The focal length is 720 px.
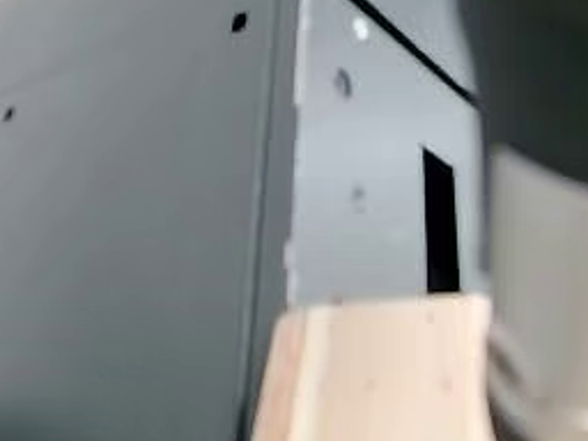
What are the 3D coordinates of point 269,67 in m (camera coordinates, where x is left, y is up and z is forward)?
(0.011, 0.067, 0.310)

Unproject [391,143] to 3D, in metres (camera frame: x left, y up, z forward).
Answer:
(-0.046, 0.037, 0.346)

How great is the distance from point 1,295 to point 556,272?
1.183 ft

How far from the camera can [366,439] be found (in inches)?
7.97

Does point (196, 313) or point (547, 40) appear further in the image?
point (196, 313)

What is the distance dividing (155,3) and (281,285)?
21.7cm

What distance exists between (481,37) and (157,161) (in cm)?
28.2

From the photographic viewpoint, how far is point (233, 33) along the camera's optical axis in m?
0.336

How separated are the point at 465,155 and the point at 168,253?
0.634 feet

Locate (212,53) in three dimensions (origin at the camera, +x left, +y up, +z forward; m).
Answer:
(0.040, 0.081, 0.341)

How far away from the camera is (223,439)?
0.247 metres

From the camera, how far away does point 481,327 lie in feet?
0.660

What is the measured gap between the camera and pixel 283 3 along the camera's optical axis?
32.2 cm

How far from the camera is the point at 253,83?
0.312 meters

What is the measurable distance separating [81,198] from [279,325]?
0.168m

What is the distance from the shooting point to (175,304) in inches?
11.38

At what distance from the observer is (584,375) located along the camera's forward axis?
0.270 ft

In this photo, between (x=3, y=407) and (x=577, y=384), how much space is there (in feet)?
1.033

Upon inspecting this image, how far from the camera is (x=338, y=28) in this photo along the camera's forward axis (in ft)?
1.084
